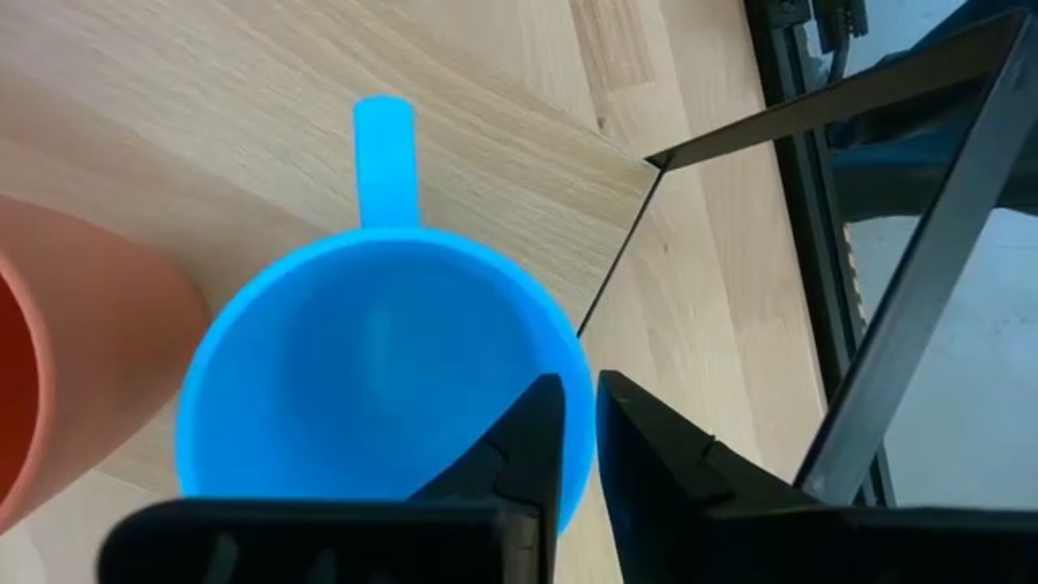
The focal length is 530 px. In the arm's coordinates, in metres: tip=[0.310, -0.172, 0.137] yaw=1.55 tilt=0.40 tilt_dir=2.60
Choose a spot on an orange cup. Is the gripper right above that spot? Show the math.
Orange cup: at (102, 309)
Where the gripper would land: (497, 345)
Gap right in the picture ≈ -0.101 m
Gap up in the picture ≈ 0.017 m
Picture right, in the arm's axes = (cos(yaw), sin(yaw)) = (cos(1.55), sin(1.55)) = (0.021, 1.000)
Picture up, in the arm's axes = (-sin(yaw), cos(yaw)) = (-1.000, 0.021)
Move = gap right * picture right + gap up * picture up = -0.101 * (0.021, 1.000) + 0.017 * (-1.000, 0.021) = (-0.019, -0.101) m
Goal = tip + move = (0.310, -0.172) + (-0.019, -0.101) = (0.291, -0.273) m
Distance to move = sqrt((-0.019)^2 + (-0.101)^2) = 0.103 m
Lined up (within 0.02 m)? 0.103 >= 0.02, so no
